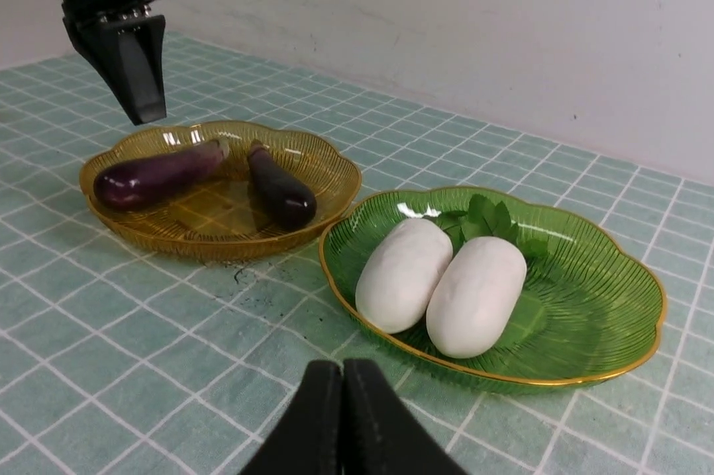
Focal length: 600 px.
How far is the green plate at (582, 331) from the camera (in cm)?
42.7
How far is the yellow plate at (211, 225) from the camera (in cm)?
55.2
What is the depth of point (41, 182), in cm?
64.1
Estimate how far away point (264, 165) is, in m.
0.607
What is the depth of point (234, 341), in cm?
43.8
